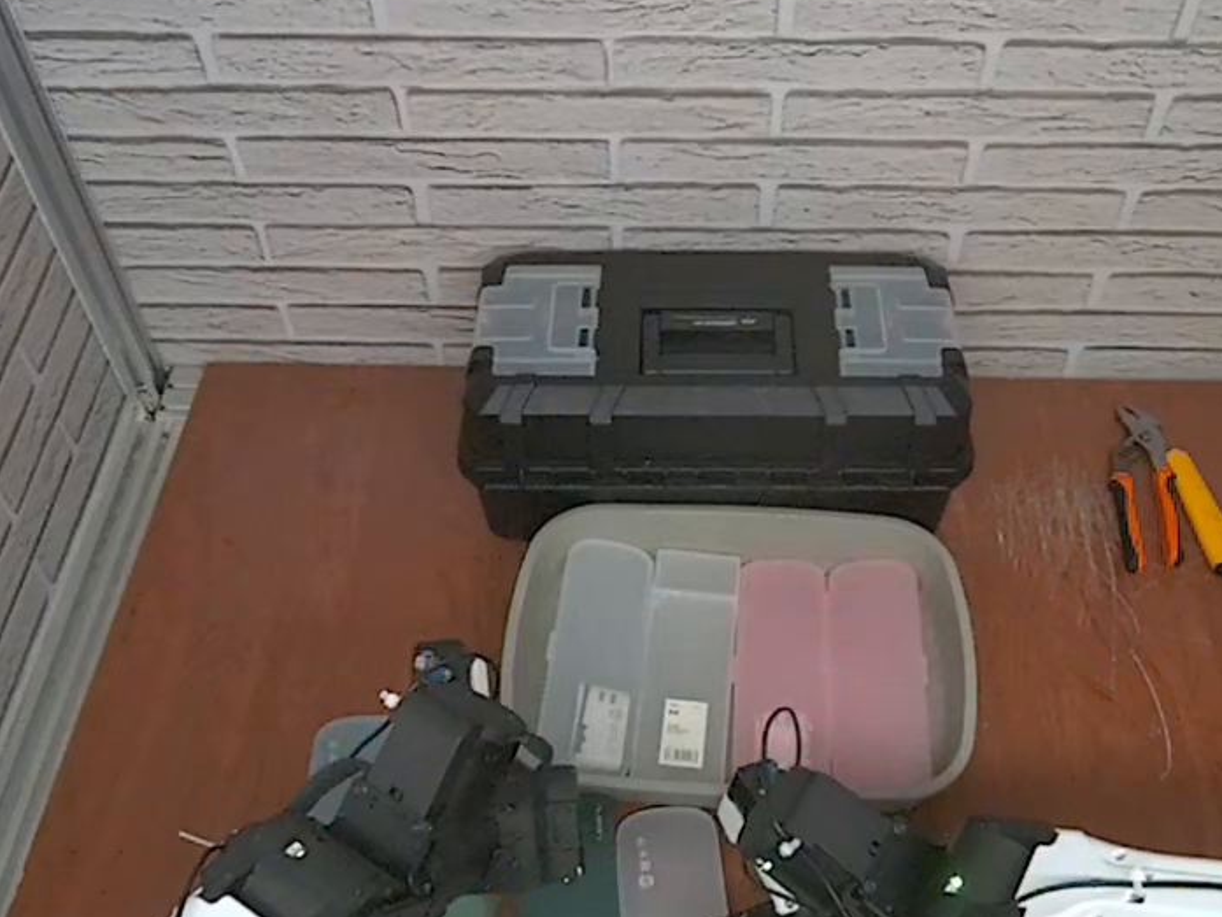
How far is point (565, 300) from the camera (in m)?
1.05
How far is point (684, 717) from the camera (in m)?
0.96
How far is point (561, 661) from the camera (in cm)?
100.6
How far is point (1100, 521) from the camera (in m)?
1.13
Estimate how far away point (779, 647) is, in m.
1.03
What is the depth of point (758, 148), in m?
1.07
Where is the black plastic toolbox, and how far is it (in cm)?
(618, 379), 98.7 cm
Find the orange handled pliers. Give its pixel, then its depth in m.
(1147, 442), 1.182 m
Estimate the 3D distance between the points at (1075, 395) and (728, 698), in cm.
48.8
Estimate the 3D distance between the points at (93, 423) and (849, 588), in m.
0.72
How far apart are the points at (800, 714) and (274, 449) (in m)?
0.56
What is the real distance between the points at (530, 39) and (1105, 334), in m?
0.61
